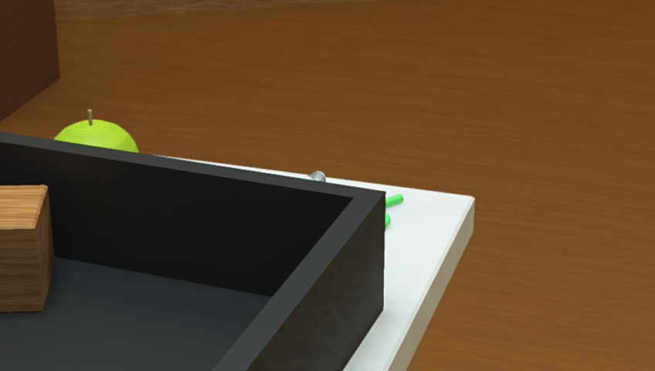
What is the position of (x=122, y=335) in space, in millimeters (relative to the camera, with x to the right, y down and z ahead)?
(-113, 83, 780)

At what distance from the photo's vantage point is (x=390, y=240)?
89.1cm

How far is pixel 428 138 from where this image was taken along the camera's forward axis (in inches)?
133.26

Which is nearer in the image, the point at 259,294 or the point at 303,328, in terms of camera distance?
the point at 303,328

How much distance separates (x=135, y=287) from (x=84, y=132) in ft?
0.42

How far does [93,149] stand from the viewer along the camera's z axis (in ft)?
2.73

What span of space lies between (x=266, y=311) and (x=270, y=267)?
15.1 centimetres

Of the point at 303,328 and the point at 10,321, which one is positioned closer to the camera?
the point at 303,328

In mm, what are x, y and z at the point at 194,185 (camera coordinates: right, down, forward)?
(-76, 0, 807)

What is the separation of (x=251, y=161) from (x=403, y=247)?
2.39 metres

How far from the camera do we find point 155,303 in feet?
2.67

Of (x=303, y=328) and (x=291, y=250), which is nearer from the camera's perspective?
(x=303, y=328)

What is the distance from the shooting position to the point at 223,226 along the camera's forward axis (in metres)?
0.81

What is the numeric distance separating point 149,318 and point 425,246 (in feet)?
0.61

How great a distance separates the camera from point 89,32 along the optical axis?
13.454 ft

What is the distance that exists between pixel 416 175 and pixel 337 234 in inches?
97.24

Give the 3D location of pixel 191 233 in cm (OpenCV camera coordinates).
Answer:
(-7.9, 2.8, 82.1)

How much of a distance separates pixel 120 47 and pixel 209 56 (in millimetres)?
265

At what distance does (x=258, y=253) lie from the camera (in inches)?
31.90

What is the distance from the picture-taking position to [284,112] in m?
3.54

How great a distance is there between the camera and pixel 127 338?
77.6 centimetres
